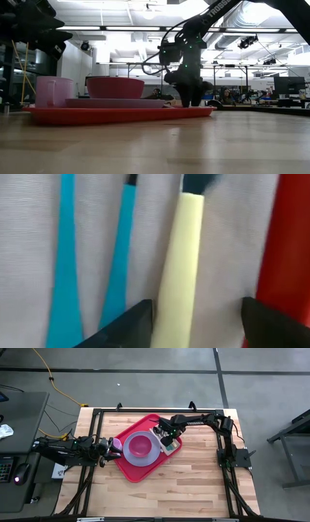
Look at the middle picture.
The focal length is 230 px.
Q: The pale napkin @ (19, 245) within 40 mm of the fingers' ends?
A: Nope.
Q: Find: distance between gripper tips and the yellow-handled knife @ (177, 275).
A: Approximately 2 cm.
